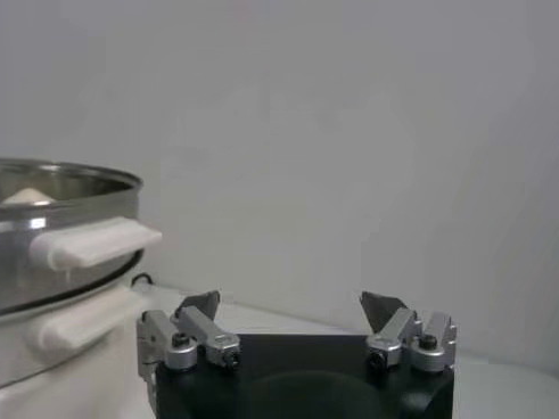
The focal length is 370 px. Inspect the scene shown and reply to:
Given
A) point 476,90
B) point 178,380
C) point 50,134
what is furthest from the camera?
point 50,134

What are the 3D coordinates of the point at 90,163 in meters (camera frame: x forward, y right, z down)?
(0.661, -0.339, -0.082)

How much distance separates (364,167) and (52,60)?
0.573 metres

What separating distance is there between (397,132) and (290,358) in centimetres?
43.0

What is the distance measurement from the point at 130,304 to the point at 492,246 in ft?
1.499

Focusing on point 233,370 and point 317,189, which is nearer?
point 233,370

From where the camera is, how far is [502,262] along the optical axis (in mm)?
504

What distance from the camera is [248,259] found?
0.606 m

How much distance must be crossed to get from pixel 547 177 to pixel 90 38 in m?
0.722

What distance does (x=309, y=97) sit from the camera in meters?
0.543

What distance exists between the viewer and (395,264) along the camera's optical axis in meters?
0.543

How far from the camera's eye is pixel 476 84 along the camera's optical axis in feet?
1.571

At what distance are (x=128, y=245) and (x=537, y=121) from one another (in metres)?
0.495

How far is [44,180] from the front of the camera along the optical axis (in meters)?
0.450

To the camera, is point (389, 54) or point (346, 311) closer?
point (389, 54)

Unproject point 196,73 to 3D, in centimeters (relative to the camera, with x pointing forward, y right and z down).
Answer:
(58.8, -13.2, -21.5)

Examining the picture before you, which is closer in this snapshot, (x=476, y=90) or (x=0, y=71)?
(x=476, y=90)

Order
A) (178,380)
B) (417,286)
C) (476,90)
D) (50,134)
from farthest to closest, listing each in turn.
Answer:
1. (50,134)
2. (417,286)
3. (476,90)
4. (178,380)

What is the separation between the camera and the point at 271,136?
22.40 inches

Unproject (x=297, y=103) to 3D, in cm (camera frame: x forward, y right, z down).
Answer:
(54.9, 2.7, -15.6)

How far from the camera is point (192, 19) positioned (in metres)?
0.578

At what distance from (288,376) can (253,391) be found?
1.5 centimetres

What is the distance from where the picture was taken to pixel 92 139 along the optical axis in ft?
2.142
